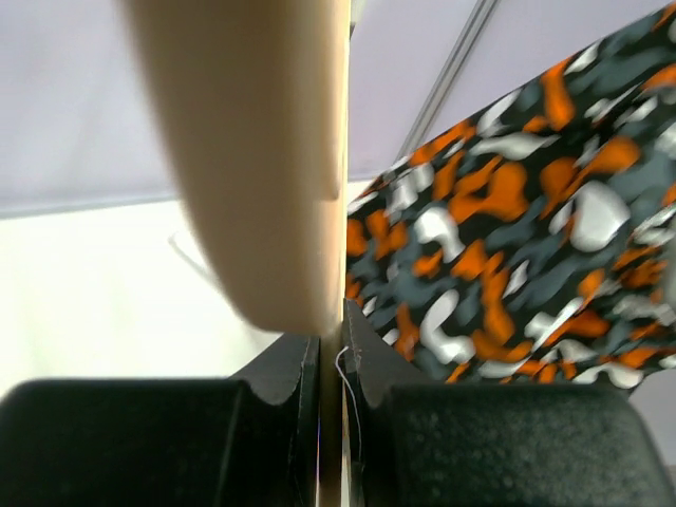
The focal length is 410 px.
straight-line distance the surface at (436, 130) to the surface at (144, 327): 77.6 centimetres.
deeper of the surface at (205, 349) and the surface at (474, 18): The surface at (474, 18).
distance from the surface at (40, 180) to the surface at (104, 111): 15.4 centimetres.
